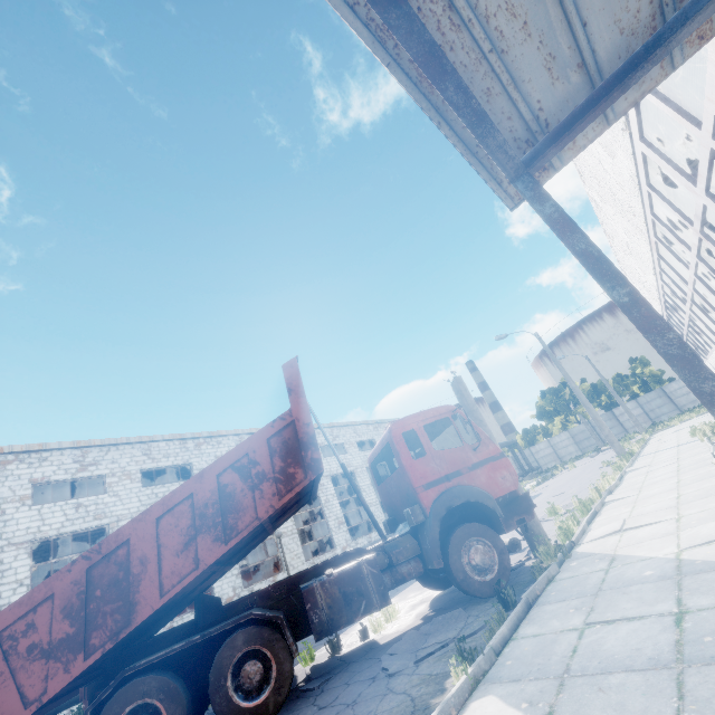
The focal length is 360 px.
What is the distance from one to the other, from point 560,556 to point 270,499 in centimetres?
573

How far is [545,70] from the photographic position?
137cm

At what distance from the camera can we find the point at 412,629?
6910 millimetres

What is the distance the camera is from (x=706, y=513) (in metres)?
6.27

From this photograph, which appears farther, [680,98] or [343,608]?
[343,608]

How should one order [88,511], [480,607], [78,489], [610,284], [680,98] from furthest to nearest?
[78,489] > [88,511] > [480,607] > [680,98] > [610,284]

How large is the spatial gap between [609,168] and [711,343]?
9.20m

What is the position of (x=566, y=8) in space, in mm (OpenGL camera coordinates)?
(715, 1192, -1221)

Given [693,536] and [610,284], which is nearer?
[610,284]

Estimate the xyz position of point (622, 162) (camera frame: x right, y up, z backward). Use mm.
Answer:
(4529, 3327, -6102)

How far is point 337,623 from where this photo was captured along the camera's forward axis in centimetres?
585

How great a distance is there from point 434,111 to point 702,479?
11.6 metres

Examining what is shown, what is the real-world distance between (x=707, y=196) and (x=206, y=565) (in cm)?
900

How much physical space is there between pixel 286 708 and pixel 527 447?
5760cm

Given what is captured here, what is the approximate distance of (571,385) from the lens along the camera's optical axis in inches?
875

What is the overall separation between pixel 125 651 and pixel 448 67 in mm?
8608

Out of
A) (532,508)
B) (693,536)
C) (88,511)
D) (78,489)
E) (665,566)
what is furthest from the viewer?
(78,489)

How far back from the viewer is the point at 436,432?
9.88 meters

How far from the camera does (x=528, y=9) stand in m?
1.20

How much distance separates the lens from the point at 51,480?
677 inches

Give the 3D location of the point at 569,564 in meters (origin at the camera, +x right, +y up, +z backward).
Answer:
(3.98, -3.89, -6.71)

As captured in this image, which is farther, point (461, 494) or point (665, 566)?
point (461, 494)

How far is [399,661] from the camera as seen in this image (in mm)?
5555
